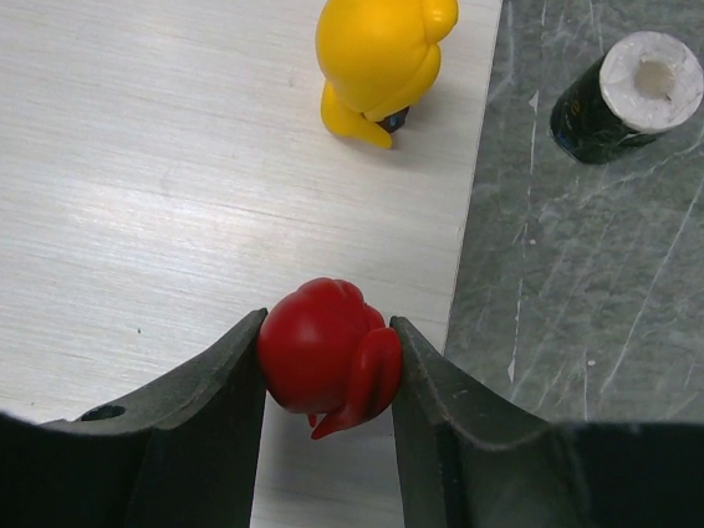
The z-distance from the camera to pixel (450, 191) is 17.0cm.
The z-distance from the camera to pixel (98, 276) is 16.1cm.
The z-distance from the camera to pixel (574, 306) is 52.3cm.
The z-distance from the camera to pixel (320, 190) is 16.9cm.
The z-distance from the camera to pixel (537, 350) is 51.5cm.
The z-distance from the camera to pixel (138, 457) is 5.4cm.
